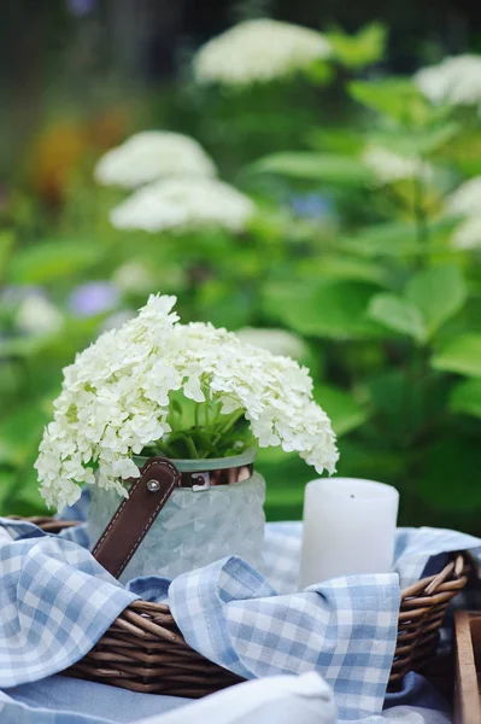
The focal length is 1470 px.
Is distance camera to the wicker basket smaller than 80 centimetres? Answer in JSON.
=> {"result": false}
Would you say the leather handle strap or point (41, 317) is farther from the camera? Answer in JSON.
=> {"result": "point (41, 317)"}
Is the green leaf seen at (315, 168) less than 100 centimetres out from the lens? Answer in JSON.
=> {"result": false}
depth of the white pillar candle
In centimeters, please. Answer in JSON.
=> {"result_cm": 115.7}
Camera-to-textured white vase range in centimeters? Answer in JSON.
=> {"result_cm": 112.1}
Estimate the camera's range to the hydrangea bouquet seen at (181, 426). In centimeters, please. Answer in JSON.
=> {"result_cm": 116.7}
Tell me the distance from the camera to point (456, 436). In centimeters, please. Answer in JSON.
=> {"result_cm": 172.8}
